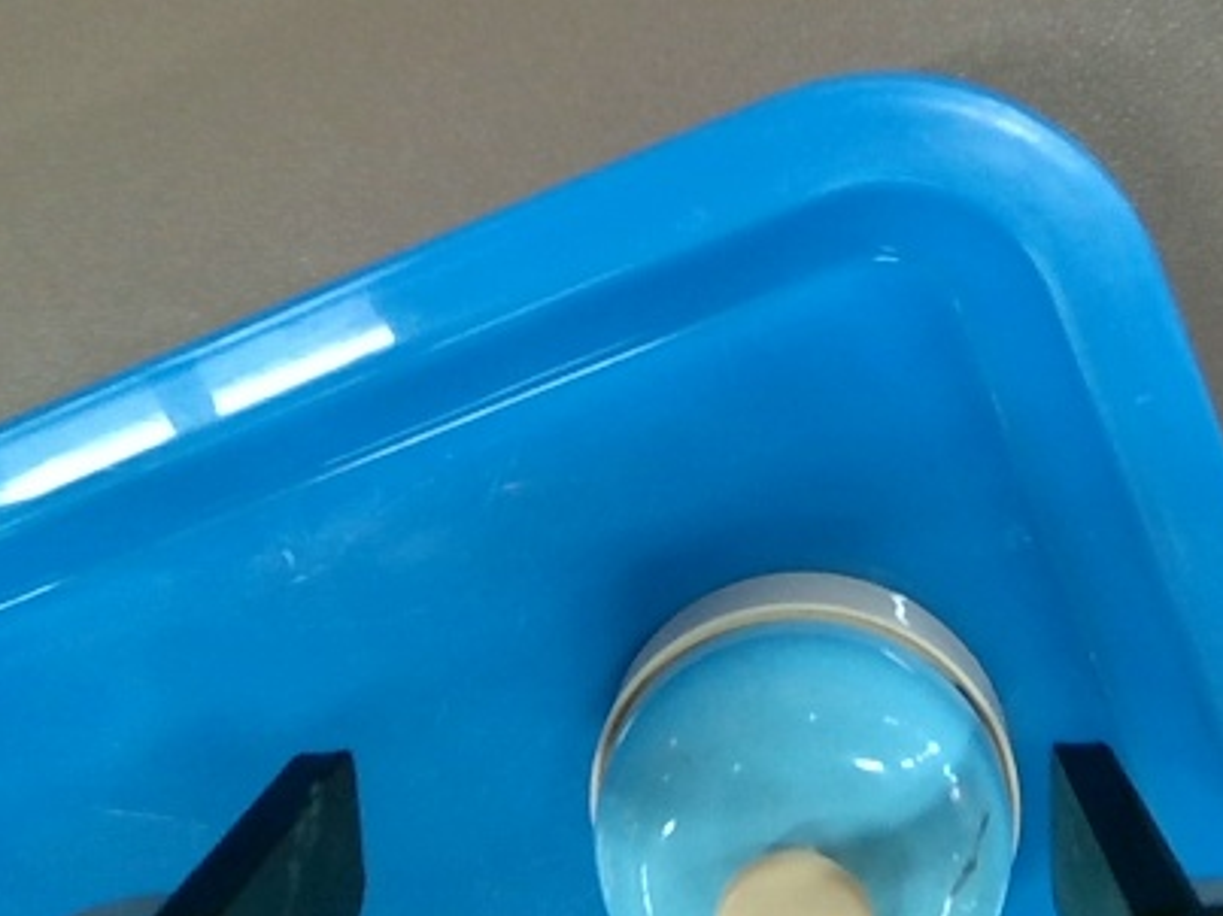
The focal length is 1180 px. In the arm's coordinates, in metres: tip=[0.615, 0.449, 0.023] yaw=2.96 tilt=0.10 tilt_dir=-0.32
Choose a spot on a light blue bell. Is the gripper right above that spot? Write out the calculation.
Light blue bell: pixel (805, 793)
Where the gripper would land: (703, 768)
Error right in the picture ≈ 0.016 m
Error up in the picture ≈ 0.004 m
Picture right, in the arm's axes = (cos(yaw), sin(yaw)) = (cos(2.96), sin(2.96)) = (-0.984, 0.181)
Picture up, in the arm's axes = (-sin(yaw), cos(yaw)) = (-0.181, -0.984)
Move = error right · picture right + error up · picture up = 0.016 · (-0.984, 0.181) + 0.004 · (-0.181, -0.984) = (-0.016, -0.001) m
Goal = tip + move = (0.615, 0.449) + (-0.016, -0.001) = (0.599, 0.448) m
Distance to move = √((-0.016)² + (-0.001)²) = 0.016 m
Lined up (within 0.02 m)? 0.016 < 0.02, so yes
